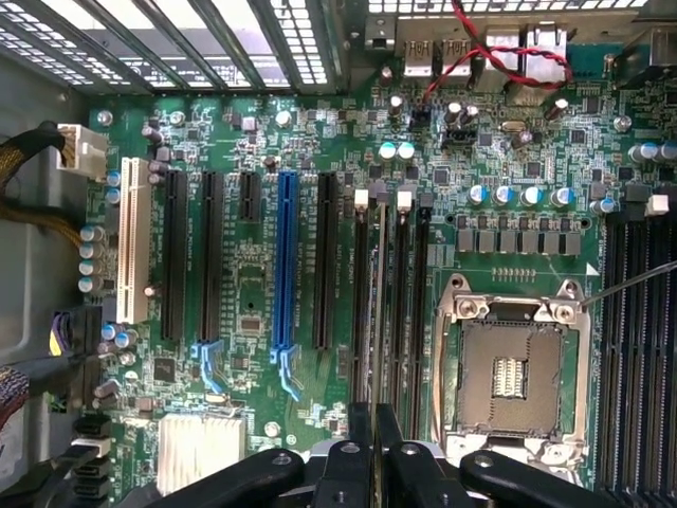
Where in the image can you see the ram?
(380,297)

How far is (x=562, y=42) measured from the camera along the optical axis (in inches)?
7.05

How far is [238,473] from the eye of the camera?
86mm

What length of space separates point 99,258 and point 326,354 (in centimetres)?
13.5

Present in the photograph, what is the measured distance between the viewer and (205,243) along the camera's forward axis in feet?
0.72

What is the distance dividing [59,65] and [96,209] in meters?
0.07

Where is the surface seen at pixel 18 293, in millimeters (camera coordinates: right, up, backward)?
(-154, -17, -199)

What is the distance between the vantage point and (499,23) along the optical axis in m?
0.18

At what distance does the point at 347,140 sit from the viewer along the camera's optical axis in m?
0.22

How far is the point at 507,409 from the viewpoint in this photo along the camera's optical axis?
0.689ft

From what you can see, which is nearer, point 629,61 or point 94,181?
point 629,61

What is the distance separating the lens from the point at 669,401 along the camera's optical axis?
7.95 inches

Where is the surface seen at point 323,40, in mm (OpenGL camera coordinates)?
(-6, 87, -164)

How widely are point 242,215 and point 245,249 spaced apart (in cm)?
1.9

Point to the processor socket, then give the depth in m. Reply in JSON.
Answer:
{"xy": [513, 365], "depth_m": 0.210}

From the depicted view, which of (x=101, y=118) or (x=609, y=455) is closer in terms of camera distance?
(x=609, y=455)

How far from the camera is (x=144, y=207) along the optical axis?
0.718 feet

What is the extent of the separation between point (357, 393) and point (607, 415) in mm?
125
